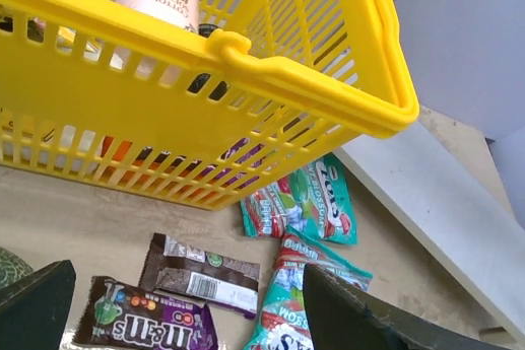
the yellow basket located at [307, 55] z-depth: 37.8 centimeters
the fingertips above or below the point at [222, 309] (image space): Above
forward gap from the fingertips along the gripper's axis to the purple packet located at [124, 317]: 7.9 centimeters
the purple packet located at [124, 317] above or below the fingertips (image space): Below
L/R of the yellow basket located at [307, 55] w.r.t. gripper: Right
